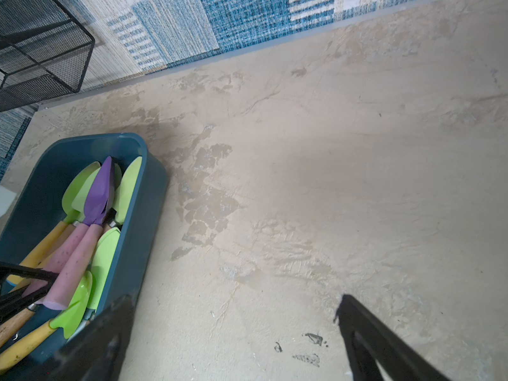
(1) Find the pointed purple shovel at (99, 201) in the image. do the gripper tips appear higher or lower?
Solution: lower
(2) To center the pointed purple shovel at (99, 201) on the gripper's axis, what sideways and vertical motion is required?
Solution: 21.9 centimetres left, 7.9 centimetres down
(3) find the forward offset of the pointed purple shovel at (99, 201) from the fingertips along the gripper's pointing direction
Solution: around 22.8 centimetres
